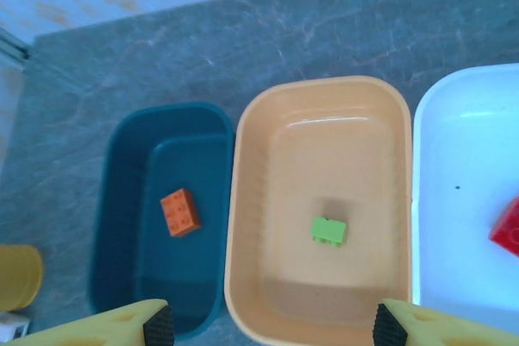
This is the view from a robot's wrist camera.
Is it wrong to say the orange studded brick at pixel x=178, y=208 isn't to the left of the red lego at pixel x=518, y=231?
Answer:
yes
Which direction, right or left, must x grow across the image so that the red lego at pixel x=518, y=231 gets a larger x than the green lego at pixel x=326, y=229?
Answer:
right
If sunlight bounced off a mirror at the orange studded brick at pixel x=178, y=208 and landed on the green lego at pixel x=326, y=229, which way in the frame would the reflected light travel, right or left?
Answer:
right
